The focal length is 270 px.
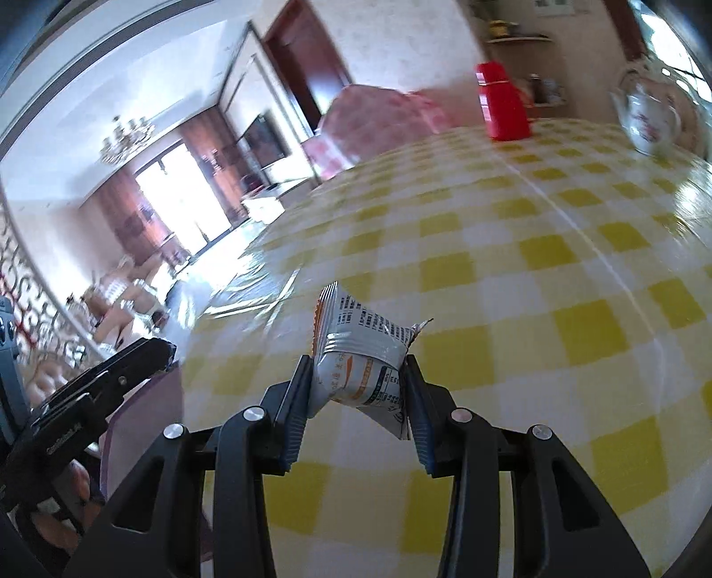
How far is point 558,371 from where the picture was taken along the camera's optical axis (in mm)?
147

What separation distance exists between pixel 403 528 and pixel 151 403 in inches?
20.09

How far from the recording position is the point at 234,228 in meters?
4.84

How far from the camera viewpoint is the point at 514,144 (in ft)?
1.79

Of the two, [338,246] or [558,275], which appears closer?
[558,275]

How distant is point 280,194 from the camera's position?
3073 millimetres

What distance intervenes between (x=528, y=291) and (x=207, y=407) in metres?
0.35

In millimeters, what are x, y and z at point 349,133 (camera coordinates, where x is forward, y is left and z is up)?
(1189, 39, 800)

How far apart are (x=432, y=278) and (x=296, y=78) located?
274.8cm

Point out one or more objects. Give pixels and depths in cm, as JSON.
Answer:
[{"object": "crumpled silver-and-orange foil sachet", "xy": [363, 360], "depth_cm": 9.9}]

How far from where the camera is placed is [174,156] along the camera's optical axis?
378.8 centimetres

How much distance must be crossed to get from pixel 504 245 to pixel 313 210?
1.666 ft

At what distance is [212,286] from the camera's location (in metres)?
3.03

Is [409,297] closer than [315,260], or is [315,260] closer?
[409,297]

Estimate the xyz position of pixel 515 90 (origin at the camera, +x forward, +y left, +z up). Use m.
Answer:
(0.492, -0.430, 0.554)

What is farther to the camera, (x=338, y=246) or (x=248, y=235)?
(x=248, y=235)

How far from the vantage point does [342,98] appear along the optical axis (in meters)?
1.17

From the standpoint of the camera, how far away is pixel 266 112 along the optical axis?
273.6 centimetres
